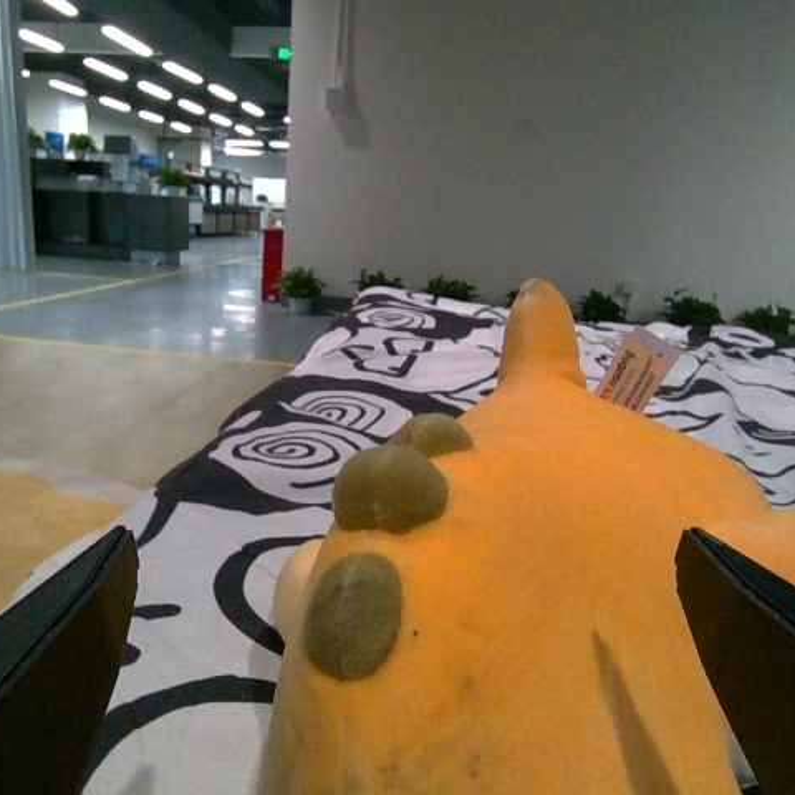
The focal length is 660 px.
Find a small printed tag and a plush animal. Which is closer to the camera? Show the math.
Small printed tag: at (643, 360), depth ≈ 26.2 cm
Plush animal: at (482, 625), depth ≈ 12.3 cm
Compare the depths: 12.3 < 26.2
Answer: plush animal
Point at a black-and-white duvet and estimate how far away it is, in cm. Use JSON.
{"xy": [790, 409], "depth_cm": 76.4}
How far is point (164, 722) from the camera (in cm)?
21.4
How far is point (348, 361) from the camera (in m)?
0.85
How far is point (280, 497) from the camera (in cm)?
41.2
